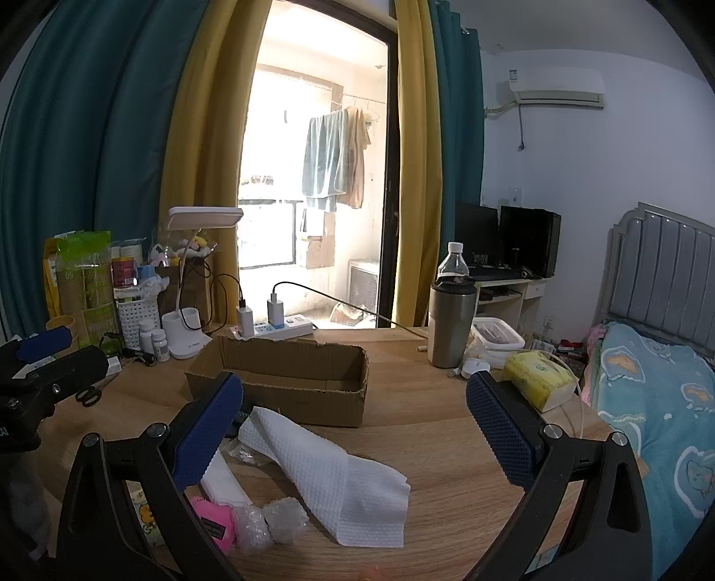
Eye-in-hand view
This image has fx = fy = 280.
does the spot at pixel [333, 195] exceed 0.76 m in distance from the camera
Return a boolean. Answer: True
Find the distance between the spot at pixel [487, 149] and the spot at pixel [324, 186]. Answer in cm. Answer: 139.0 cm
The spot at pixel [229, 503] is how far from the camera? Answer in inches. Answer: 7.3 in
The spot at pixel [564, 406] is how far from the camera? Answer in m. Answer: 0.334 m
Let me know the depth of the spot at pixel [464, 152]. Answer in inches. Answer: 57.3 in
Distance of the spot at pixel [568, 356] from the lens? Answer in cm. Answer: 151.4 cm
